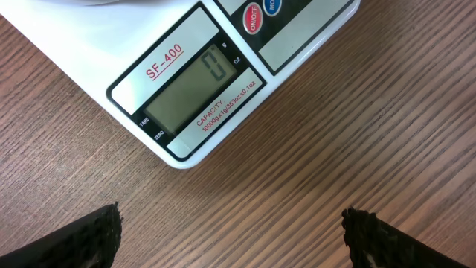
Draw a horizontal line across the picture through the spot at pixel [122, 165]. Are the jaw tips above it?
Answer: No.
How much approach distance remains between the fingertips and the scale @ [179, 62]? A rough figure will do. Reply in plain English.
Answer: The forward offset of the scale @ [179, 62] from the gripper's fingertips along the approach axis is 2 in.
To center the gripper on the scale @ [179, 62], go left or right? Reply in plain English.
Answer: In the photo, the scale @ [179, 62] is found to the left of the gripper.
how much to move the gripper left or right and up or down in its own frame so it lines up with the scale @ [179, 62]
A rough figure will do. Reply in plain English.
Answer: Aligning the claw with the scale @ [179, 62] in the gripper frame takes 1 in left and 2 in up.
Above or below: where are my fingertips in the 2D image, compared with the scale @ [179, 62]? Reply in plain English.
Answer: The fingertips appear below the scale @ [179, 62] in the 2D image.
